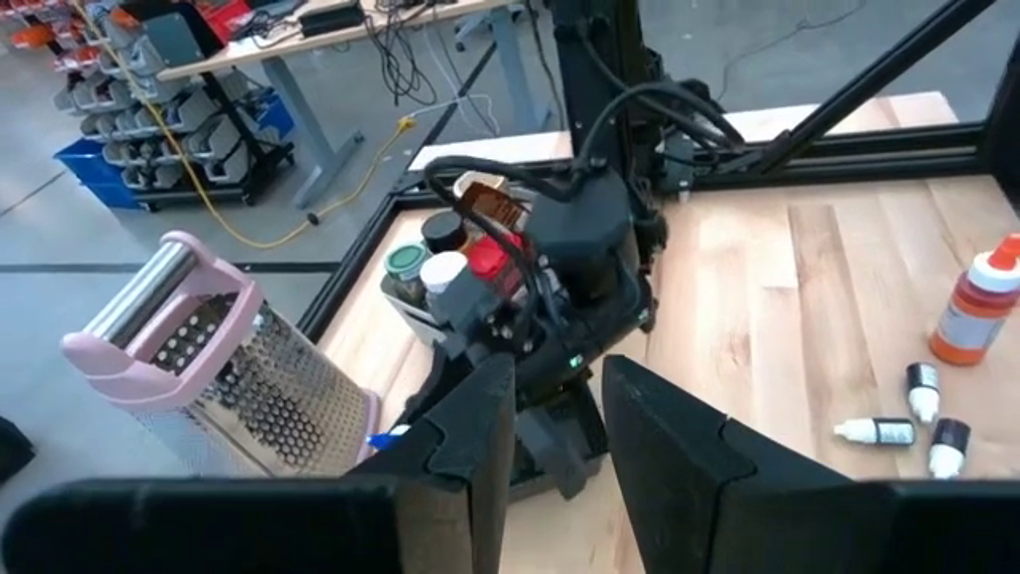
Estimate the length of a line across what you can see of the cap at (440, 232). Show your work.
Real size ≈ 4.2 cm
Opposite edges: (424, 237), (465, 227)
Size in the image = √((465 − 424)² + (237 − 227)²) = 42 px
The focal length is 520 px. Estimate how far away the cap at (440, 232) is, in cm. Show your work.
Distance = focal length × real size / size in the image = 520 × 4.2 / 42 = 52.0 cm
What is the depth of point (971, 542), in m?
0.035
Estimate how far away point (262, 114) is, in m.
3.092
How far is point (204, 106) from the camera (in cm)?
262.0
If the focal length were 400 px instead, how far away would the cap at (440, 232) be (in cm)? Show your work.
Distance = focal length × real size / size in the image = 400 × 4.2 / 42 = 40.0 cm
